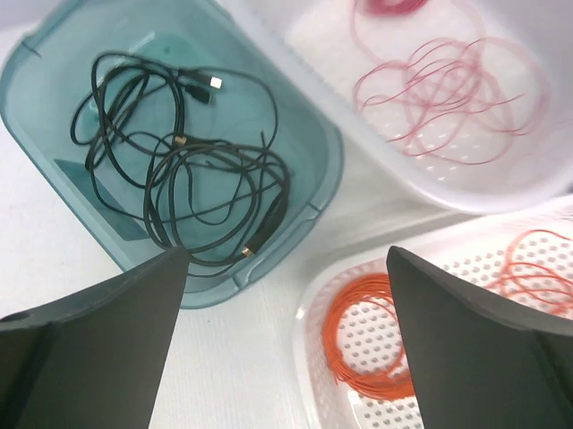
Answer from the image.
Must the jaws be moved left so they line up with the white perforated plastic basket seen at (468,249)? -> no
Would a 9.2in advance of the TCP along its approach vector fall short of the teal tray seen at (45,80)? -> yes
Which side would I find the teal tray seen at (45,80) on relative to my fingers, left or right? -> From what I can see, left.
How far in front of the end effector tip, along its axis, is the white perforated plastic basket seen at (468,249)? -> Around 133mm forward.
